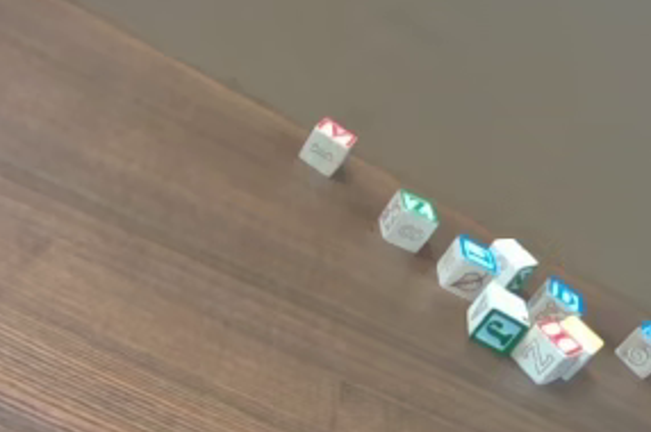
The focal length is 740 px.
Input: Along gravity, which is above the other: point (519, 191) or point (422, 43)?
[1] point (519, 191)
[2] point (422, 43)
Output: 2
